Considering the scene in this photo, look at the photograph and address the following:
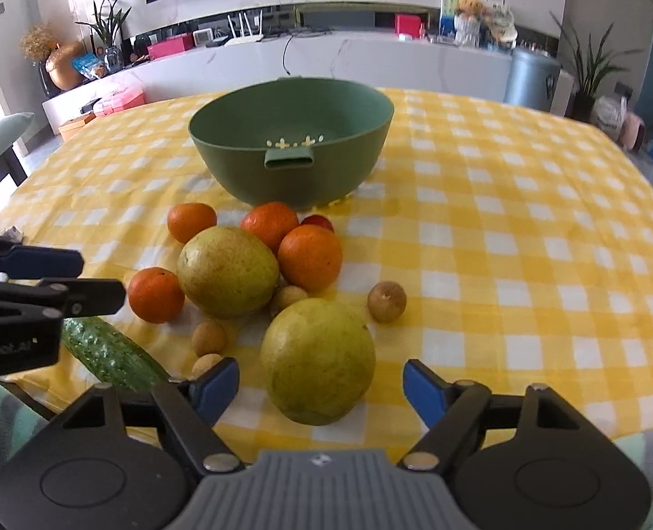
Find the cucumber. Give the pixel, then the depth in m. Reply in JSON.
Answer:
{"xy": [107, 354], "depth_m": 0.177}

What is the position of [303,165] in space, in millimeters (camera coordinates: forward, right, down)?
(226, -16, -69)

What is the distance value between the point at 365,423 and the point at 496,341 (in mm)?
110

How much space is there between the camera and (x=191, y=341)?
224 mm

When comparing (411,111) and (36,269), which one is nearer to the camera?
(36,269)

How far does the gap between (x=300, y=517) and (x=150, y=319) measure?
21.9cm

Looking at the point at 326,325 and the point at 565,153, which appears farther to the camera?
the point at 565,153

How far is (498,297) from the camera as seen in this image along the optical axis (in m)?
0.240

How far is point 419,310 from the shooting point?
0.774 feet

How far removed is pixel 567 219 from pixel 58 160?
816 mm

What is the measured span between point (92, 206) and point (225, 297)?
0.955 feet

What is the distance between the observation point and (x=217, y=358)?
19.5 centimetres

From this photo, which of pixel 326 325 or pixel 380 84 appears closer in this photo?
pixel 326 325

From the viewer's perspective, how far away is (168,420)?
0.066m

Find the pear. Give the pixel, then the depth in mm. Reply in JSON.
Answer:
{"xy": [318, 360], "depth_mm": 155}

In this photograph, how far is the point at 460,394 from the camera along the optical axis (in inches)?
3.54

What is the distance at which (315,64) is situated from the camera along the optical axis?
151.7 centimetres

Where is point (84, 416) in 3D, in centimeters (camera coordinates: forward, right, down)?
(6.5, -6.2, 3.8)

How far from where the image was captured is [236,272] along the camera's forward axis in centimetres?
20.2
